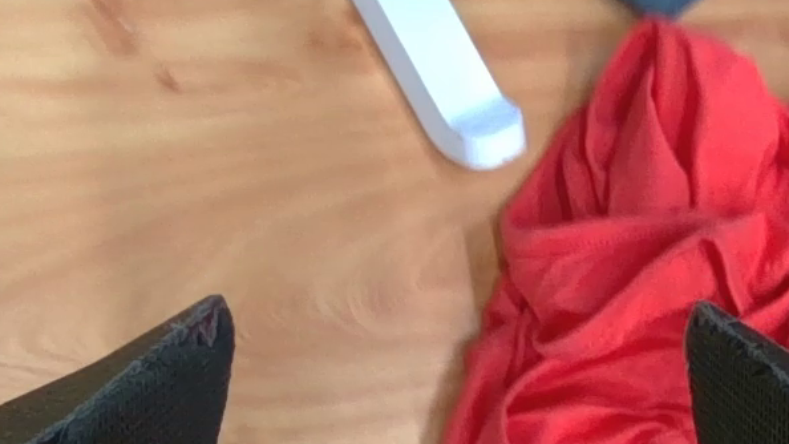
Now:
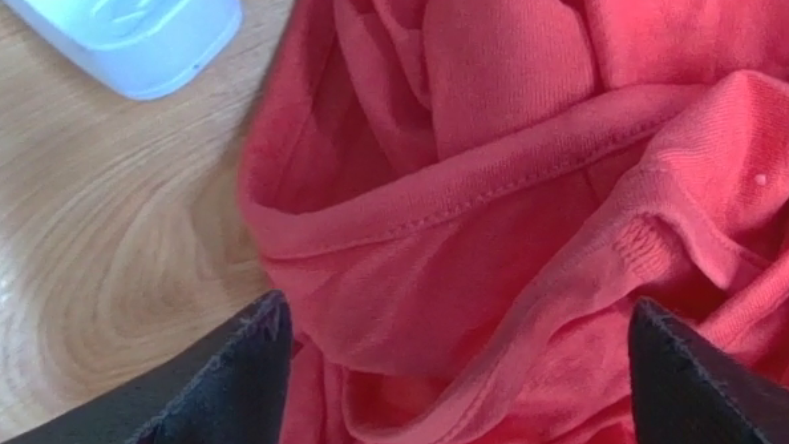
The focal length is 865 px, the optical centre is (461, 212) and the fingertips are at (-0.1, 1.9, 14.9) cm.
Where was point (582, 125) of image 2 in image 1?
[681, 217]
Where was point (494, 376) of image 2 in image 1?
[616, 322]
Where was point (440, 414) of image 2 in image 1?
[585, 335]
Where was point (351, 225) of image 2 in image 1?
[558, 241]
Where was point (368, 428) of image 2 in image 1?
[544, 342]
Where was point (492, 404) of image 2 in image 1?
[614, 337]
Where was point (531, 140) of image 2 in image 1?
[655, 218]
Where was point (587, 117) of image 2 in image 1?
[684, 215]
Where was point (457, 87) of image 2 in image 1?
[623, 192]
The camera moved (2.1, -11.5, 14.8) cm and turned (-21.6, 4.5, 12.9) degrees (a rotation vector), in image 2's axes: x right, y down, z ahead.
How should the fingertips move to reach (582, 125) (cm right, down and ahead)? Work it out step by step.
Match in image 1: (681, 217)
Lens distortion: small
Corrected for the turn = (681, 217) rotated by (21.6, -4.5, -12.9) degrees = (582, -166)
Disparity in y = -166 - 125 = -291 px
Pixels from centre = -166 - 212 = -378 px
Depth = (focal length * move down - pixels from centre * move ahead) / disparity = (865 * (-11.5) - (-378) * 14.8) / (-291) = (-9947.5 - (-5594.4)) / (-291) = -4353.1 / (-291) = 15.0 cm
Right of the camera = (x - centre x) * depth / focal length = (582 - 461) * 15.0 / 865 = 2.1 cm
Down from the camera = (y - centre y) * depth / focal length = (125 - 212) * 15.0 / 865 = -1.5 cm
Offset = (right, down, depth) - fingertips = (2.1, -1.5, 15.0) - (-0.1, 1.9, 14.9) = (2.2, -3.4, 0.1) cm
Would the fingertips close on that exact spot? no
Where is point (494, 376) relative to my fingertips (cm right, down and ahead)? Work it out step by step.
Match in image 1: (616, 322)
Lens distortion: small
Corrected for the turn = (616, 322) rotated by (21.6, -4.5, -12.9) degrees = (534, -37)
Disparity in y = -37 - 376 = -413 px
Pixels from centre = -37 - 212 = -249 px
Depth = (focal length * move down - pixels from centre * move ahead) / disparity = (865 * (-11.5) - (-249) * 14.8) / (-413) = (-9947.5 - (-3685.2)) / (-413) = -6262.3 / (-413) = 15.2 cm
Right of the camera = (x - centre x) * depth / focal length = (494 - 461) * 15.2 / 865 = 0.6 cm
Down from the camera = (y - centre y) * depth / focal length = (376 - 212) * 15.2 / 865 = 2.9 cm
Offset = (right, down, depth) - fingertips = (0.6, 2.9, 15.2) - (-0.1, 1.9, 14.9) = (0.7, 1.0, 0.3) cm
Would the fingertips close on that exact spot? yes
